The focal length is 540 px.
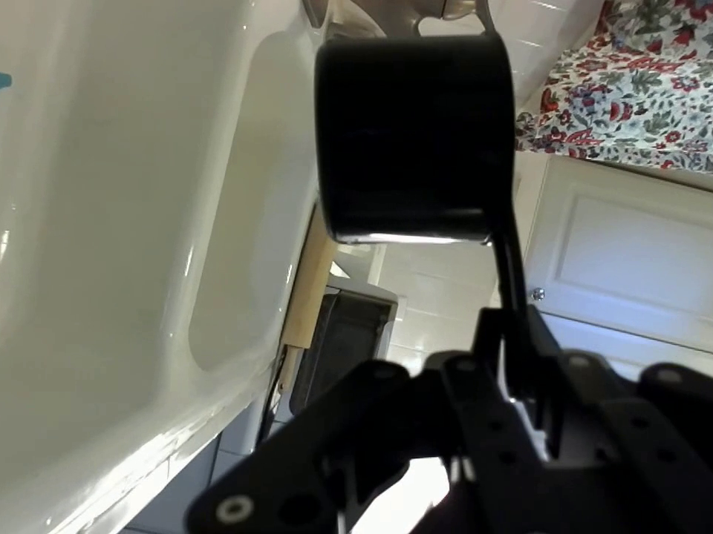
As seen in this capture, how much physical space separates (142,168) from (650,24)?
0.491 meters

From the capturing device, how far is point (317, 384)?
107.3 cm

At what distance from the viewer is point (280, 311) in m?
0.951

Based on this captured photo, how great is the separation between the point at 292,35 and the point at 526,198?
2.526 feet

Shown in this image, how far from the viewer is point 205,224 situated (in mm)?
580

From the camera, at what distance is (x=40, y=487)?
35.8 cm

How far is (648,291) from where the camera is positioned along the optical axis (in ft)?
4.039

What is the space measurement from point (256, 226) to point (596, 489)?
876 millimetres

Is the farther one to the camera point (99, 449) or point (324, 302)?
point (324, 302)

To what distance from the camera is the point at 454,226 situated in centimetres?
15.2

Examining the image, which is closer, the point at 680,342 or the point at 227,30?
the point at 227,30

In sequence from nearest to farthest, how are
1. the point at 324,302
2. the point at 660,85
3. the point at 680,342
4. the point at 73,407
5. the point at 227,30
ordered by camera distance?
the point at 73,407 → the point at 227,30 → the point at 660,85 → the point at 324,302 → the point at 680,342

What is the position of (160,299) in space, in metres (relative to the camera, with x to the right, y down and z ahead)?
(-0.196, 0.033, 0.568)

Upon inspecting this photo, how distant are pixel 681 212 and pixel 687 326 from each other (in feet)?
0.904

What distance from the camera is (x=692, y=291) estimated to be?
1.226 metres

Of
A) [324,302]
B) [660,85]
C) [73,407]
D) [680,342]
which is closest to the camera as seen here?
[73,407]

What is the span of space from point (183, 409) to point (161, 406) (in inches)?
1.77

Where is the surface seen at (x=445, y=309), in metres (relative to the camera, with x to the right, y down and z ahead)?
(0.319, 0.153, 1.923)

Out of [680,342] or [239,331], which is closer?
[239,331]

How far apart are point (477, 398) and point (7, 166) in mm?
564

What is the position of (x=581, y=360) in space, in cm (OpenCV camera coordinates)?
(5.3, 2.2, 12.3)

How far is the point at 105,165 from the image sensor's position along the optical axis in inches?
22.24

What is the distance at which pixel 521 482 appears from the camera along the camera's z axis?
79mm
